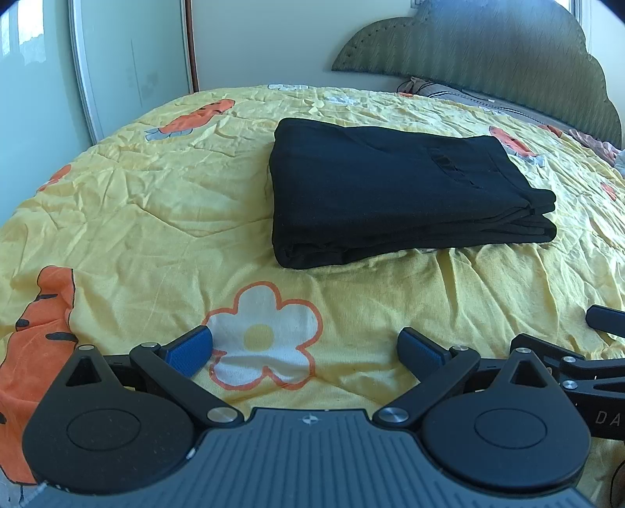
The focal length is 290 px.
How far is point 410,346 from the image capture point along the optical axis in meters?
0.124

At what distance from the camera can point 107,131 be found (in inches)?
29.66

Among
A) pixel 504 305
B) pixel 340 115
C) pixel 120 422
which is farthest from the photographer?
pixel 340 115

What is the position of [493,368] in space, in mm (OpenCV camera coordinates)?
(63, 36, 80)

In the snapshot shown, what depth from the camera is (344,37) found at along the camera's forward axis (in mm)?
1091

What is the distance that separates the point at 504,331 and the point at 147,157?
1.358ft

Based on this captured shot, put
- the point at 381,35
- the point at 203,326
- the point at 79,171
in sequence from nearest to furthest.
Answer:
the point at 203,326 → the point at 79,171 → the point at 381,35

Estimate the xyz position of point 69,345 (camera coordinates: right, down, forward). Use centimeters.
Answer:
(-14.4, 5.0, 12.7)

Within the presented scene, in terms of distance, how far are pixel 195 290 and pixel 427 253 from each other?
0.157 metres

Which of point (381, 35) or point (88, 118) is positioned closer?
point (88, 118)

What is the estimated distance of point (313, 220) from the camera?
6.60 inches

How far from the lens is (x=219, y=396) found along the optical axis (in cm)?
12.1

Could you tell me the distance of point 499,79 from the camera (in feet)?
3.453

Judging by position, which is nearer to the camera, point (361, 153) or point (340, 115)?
point (361, 153)

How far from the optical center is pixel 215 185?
26.1cm

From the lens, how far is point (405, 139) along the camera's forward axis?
287 millimetres

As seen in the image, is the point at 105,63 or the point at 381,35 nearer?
the point at 105,63

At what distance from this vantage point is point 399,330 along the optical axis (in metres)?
0.150

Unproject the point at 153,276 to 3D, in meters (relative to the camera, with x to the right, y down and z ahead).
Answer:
(-0.104, 0.009, 0.177)

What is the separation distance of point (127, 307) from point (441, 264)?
0.207 meters

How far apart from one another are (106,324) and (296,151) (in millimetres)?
193

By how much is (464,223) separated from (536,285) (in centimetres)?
7.9

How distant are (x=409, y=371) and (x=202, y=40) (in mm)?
1672
